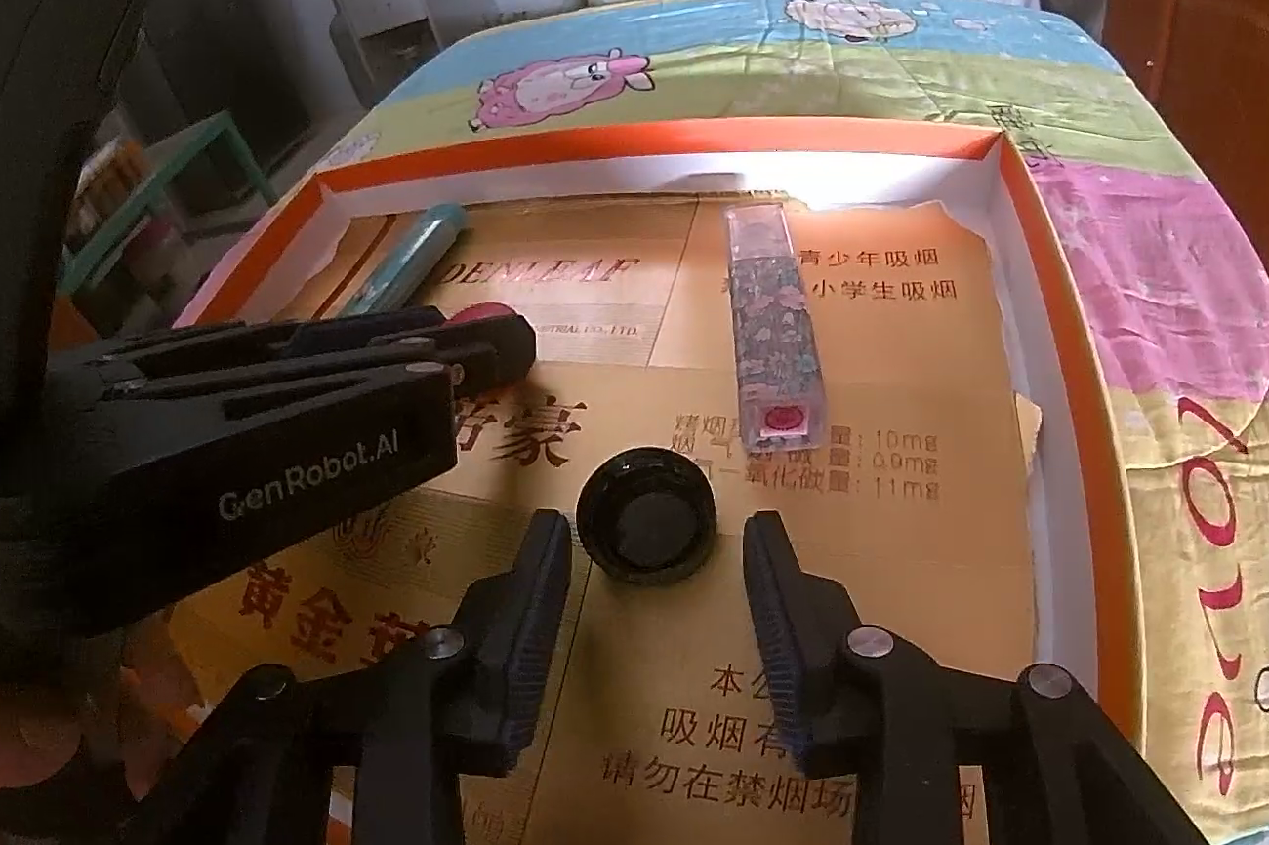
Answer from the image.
A gripper closing on the black cap needs an opening of about 3 cm.
The green stool lies at roughly 101 cm from the camera.
